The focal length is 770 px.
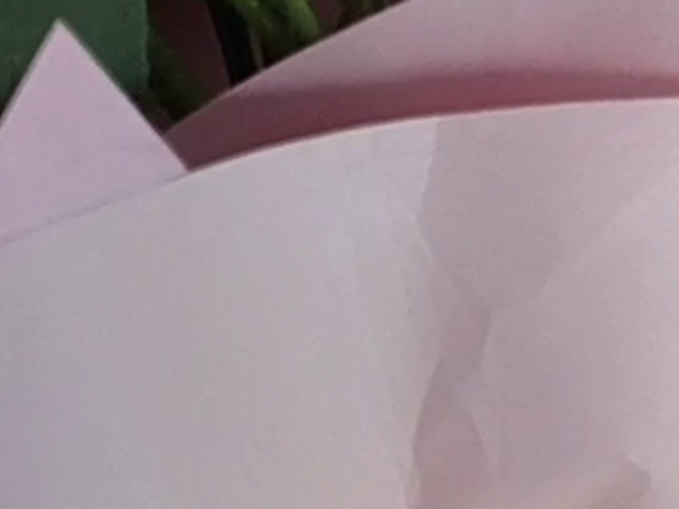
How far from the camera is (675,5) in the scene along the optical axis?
84 mm

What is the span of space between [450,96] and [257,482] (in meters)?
0.047

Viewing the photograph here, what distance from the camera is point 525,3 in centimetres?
8.4

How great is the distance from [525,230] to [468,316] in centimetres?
1.2

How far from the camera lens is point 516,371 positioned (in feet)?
0.298

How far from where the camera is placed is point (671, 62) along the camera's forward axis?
86 mm

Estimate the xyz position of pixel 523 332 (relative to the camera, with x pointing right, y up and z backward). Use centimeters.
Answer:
(2.2, -0.9, -9.0)

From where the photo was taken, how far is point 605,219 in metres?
0.088

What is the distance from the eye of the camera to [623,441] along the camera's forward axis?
9.7cm

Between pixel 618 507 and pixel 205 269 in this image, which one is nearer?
pixel 205 269

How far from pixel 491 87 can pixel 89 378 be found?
5.4 centimetres

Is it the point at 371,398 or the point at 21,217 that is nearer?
the point at 21,217

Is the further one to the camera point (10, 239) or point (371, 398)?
point (371, 398)

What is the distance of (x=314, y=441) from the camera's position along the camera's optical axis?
7.6 cm

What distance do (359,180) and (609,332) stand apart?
0.125 ft

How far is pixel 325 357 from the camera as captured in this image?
78mm

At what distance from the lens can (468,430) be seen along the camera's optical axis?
9.0 cm

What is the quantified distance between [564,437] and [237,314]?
4.8 cm

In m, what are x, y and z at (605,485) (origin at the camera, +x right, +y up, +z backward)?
(0.036, -0.030, -0.097)

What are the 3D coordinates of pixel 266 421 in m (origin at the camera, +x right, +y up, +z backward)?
(-0.007, -0.016, -0.072)
